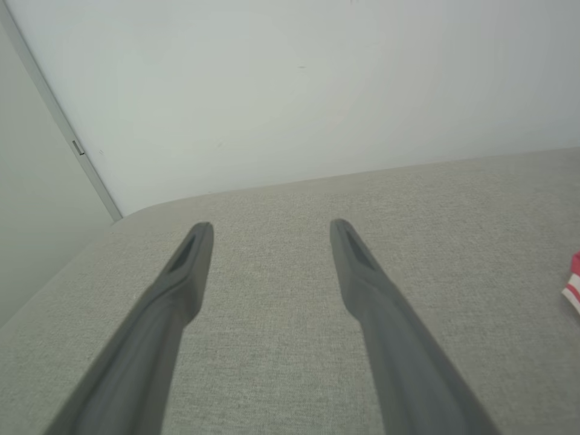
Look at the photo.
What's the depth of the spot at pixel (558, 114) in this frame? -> 533 mm
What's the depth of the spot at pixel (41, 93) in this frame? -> 610 mm
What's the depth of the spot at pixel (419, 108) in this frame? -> 563 mm
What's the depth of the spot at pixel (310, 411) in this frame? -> 186 mm
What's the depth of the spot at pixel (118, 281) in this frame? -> 344 mm
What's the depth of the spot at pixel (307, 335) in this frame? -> 228 mm
